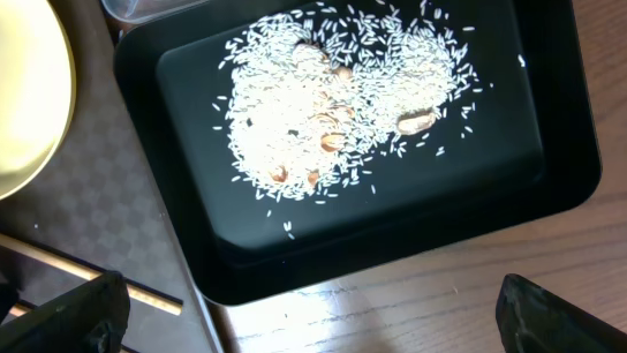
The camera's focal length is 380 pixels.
Query: right of the claw: the yellow plate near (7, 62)? Write 1 for yes and 0 for no.
Result: 0
Query: Do you know how far the fingertips are from the black tray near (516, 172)?
Result: about 23.7 cm
Query: vertical gripper-frame offset to the yellow plate?
Result: up: 3.1 cm
Query: would 50 cm of forward travel leave the gripper short of the yellow plate
Write 1 for yes and 0 for no.
Result: 0
